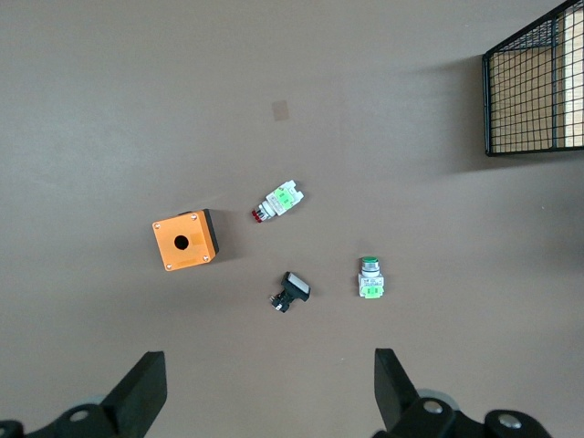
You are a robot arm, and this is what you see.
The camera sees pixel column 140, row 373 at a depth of 128 mm.
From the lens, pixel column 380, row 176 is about 566 mm away.
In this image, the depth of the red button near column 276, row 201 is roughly 549 mm.
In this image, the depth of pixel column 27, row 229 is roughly 583 mm.
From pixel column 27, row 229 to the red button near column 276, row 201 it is 419 mm.
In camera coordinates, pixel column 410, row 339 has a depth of 608 mm.
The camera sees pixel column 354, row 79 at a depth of 543 mm.
